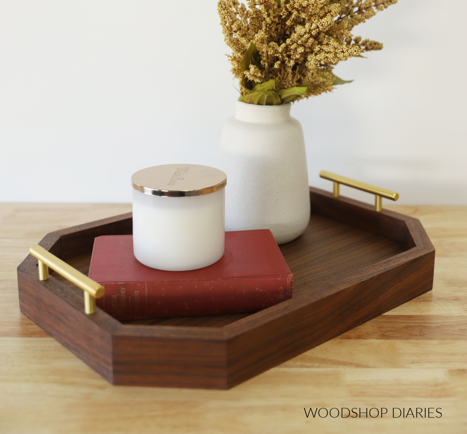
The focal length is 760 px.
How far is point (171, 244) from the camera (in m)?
0.788
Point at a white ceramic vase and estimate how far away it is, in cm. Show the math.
Pixel: (264, 171)
Opposite edges: (256, 105), (277, 242)
Size in the image = √((277 - 256)² + (242 - 105)²) = 139 px
Physical size ≈ 16.9 cm
Distance = focal length × physical size / size in the image = 760 × 16.9 / 139 = 92.4 cm
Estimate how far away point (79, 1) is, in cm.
116.2
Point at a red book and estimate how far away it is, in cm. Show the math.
Pixel: (192, 288)
Opposite edges: (91, 278), (290, 275)
Size in the image = √((290 - 91)² + (278 - 275)²) = 199 px
Physical size ≈ 20.8 cm
Distance = focal length × physical size / size in the image = 760 × 20.8 / 199 = 79.4 cm
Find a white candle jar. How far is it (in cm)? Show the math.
Pixel: (179, 216)
Opposite edges: (175, 270), (181, 164)
Size in the image = √((181 - 175)² + (270 - 164)²) = 106 px
Physical size ≈ 11.0 cm
Distance = focal length × physical size / size in the image = 760 × 11.0 / 106 = 78.9 cm
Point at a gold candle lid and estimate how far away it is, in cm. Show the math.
Pixel: (179, 180)
Opposite edges: (131, 181), (226, 179)
Size in the image = √((226 - 131)² + (181 - 179)²) = 95 px
Physical size ≈ 9.9 cm
Distance = focal length × physical size / size in the image = 760 × 9.9 / 95 = 79.2 cm
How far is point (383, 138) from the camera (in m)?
1.256
